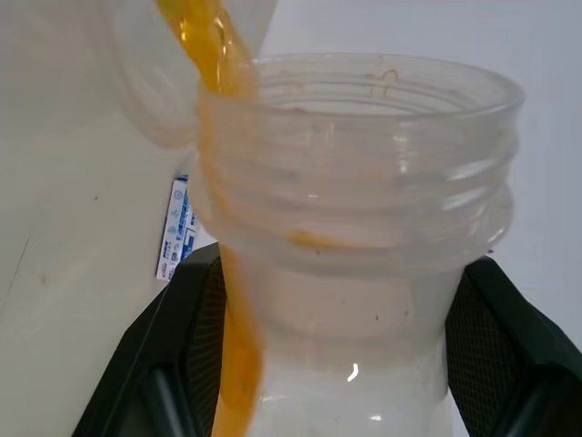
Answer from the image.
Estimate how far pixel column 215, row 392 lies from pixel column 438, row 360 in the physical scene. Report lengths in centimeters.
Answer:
4.9 cm
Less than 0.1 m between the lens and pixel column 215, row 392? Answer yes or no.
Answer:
yes
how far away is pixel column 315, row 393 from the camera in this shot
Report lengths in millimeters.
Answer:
83 mm
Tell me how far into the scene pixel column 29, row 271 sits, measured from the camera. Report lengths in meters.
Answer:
0.257 m
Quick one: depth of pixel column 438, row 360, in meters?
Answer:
0.080 m
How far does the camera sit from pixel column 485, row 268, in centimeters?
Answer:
7.5 cm
